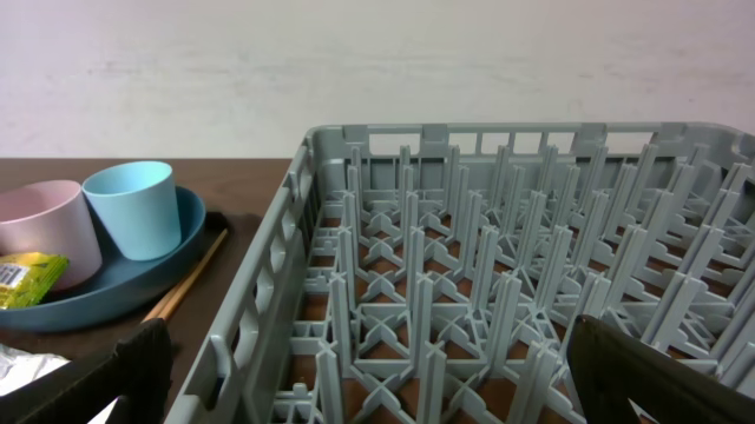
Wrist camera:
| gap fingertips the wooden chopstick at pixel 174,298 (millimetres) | 300 |
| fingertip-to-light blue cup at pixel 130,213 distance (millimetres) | 330 |
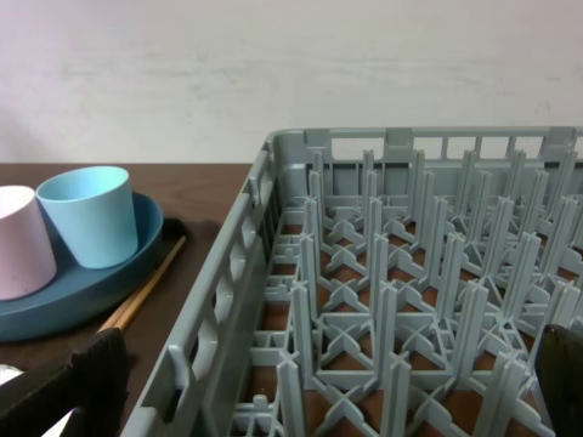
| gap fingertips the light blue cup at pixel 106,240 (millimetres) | 343 |
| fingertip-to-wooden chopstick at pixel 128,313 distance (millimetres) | 295 |
